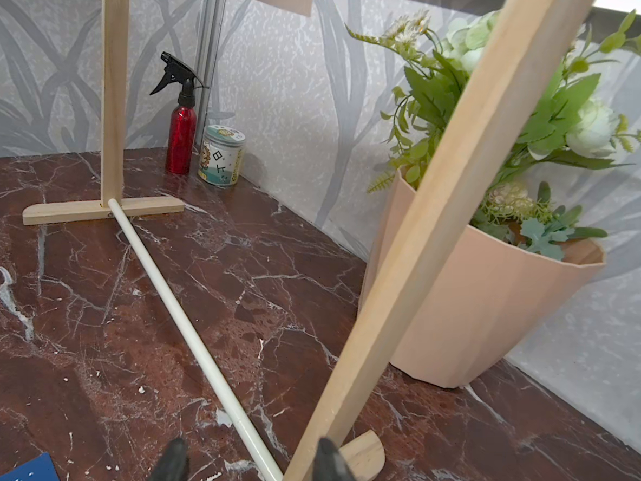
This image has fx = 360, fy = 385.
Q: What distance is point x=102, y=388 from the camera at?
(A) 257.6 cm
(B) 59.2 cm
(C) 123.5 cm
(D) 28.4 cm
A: D
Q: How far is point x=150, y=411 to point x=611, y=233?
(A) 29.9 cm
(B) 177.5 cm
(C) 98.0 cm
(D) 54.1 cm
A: D
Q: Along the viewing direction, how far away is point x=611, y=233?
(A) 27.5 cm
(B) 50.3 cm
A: B
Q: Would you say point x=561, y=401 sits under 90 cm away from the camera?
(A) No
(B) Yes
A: B
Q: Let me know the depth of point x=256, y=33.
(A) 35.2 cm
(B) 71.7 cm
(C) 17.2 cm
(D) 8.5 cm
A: B
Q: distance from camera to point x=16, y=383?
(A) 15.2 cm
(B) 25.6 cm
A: B
